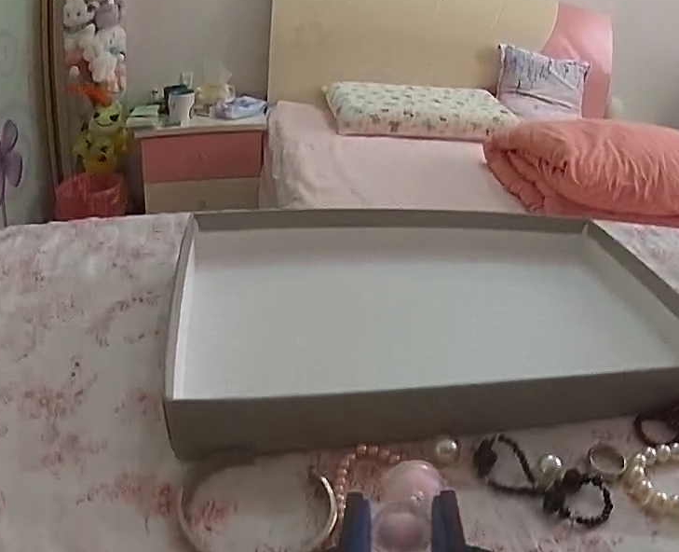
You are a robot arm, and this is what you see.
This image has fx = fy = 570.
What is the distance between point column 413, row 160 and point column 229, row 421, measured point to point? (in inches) They're about 59.2 in apart.
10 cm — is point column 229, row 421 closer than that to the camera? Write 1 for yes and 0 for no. 0
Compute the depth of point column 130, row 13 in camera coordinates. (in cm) I'd say 198.1 cm.
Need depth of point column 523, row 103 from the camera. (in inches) Depth: 84.2 in.
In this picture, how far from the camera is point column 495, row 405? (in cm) Approximately 25.6 cm.
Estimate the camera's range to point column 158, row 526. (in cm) Maybe 20.9 cm.
